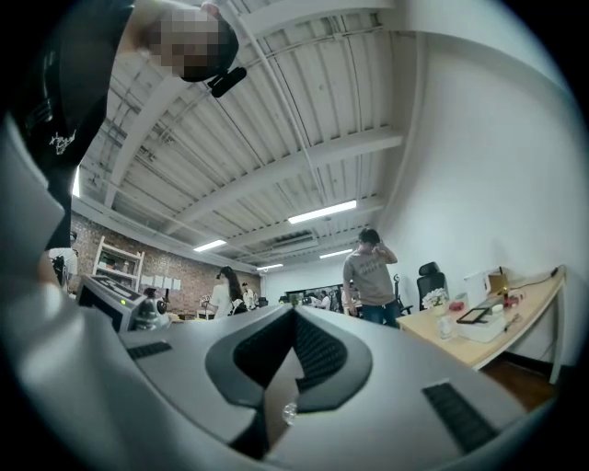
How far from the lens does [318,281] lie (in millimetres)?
4978

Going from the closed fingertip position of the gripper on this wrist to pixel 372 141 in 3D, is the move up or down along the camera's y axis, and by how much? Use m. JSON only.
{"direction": "up", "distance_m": 1.295}

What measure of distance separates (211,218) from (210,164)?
1.697 meters

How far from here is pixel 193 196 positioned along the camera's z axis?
8.034ft

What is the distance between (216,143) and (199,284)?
4359 millimetres

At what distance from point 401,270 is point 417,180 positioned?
2.267 m

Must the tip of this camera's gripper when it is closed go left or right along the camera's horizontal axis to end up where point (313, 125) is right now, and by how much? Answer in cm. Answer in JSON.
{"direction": "right", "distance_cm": 26.9}

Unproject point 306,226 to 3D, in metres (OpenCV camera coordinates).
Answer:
(0.306, -0.187, 3.511)

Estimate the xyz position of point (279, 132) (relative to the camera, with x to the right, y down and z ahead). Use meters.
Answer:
(-0.199, -1.381, 1.650)

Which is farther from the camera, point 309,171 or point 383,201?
point 383,201

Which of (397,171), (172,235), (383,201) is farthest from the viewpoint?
(172,235)

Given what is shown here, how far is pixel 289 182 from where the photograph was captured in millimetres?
2515

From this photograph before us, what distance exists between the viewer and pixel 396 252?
3.041 meters

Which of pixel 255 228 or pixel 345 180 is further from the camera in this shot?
pixel 255 228

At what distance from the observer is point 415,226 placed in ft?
6.567

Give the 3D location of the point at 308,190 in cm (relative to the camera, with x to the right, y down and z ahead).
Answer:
(30.2, -88.4, 276.0)

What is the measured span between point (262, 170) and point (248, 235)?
2.432 metres

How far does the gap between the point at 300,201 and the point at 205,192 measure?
1.989 m

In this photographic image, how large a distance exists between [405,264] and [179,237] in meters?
6.268

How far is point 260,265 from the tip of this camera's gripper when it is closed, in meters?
5.686

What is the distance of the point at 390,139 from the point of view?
144.0cm

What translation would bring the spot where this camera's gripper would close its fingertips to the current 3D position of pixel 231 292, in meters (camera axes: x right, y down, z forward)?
(-0.778, 0.688, 1.484)

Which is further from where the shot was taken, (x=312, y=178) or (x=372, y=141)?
(x=312, y=178)

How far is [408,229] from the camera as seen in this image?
2.283m

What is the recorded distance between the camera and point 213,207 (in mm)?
2382

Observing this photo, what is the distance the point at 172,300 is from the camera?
9.847 ft

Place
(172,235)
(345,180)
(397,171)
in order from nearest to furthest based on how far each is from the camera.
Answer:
(397,171)
(345,180)
(172,235)
